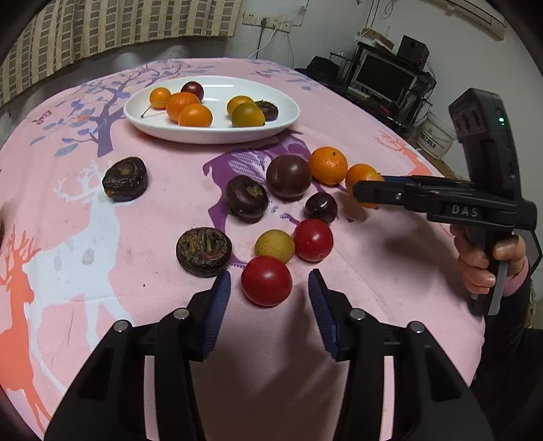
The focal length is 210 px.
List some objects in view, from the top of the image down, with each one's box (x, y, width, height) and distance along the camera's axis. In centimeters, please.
1. black computer monitor: [351, 50, 65, 54]; 102.4 cm
2. white oval plate: [124, 76, 176, 68]; 32.6 cm
3. dark purple round fruit: [181, 81, 23, 21]; 25.5 cm
4. dark brown water chestnut: [255, 100, 24, 22]; 27.0 cm
5. dark brown water chestnut: [266, 155, 46, 45]; 17.2 cm
6. dark brown water chestnut: [102, 157, 46, 45]; 14.6 cm
7. dark brown water chestnut: [225, 175, 44, 47]; 15.2 cm
8. dark purple round fruit: [305, 192, 33, 32]; 16.5 cm
9. red tomato: [293, 218, 41, 44]; 14.2 cm
10. dark brown water chestnut: [176, 227, 56, 50]; 12.5 cm
11. yellow-green round fruit: [255, 229, 40, 35]; 13.5 cm
12. red tomato: [241, 256, 51, 51]; 11.3 cm

